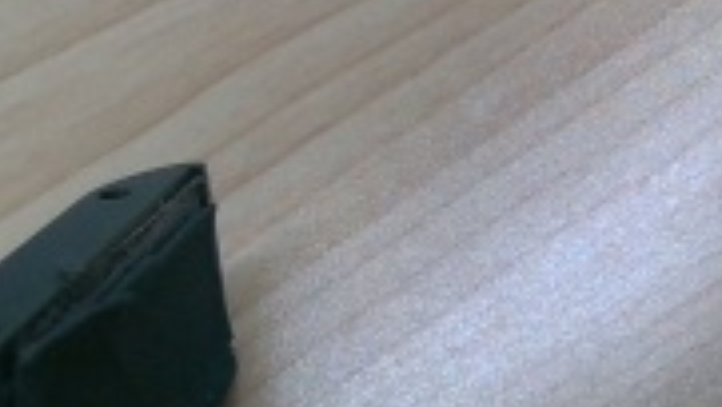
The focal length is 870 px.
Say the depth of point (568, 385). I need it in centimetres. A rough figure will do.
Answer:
About 10 centimetres from the camera.
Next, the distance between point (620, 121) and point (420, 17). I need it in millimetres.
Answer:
~32 millimetres
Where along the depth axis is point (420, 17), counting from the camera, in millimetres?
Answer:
Close to 122 millimetres.
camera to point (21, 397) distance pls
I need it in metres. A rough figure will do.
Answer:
Estimated at 0.06 metres.
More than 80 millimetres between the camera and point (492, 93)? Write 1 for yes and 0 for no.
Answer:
1
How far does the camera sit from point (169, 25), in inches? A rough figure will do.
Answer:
That's 5 inches.
